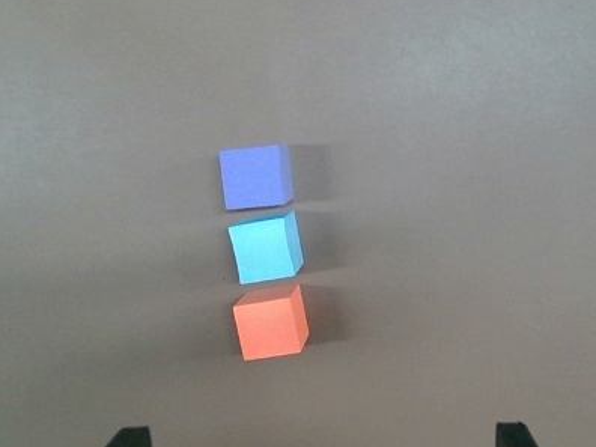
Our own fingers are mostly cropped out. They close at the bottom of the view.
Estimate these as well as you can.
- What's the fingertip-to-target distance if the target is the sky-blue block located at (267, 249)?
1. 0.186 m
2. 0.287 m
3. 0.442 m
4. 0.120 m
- 3
